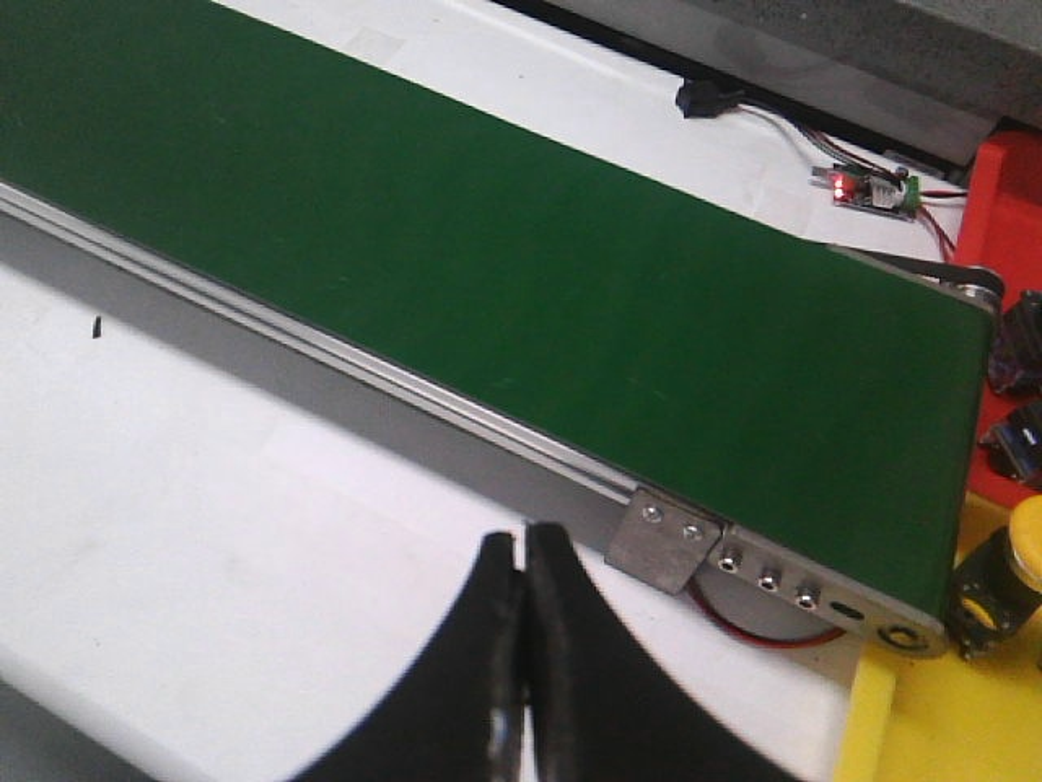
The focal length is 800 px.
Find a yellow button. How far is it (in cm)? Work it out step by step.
Location: (1026, 522)
Edges: (1025, 500), (1025, 580)
Apparent size = 580 - 500 = 80 px
Physical size: about 2.8 cm
Distance = focal length * physical size / apparent size = 800 * 2.8 / 80 = 28.0 cm
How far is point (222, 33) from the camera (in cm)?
40.7
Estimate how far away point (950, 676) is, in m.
0.33
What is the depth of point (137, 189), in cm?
34.3
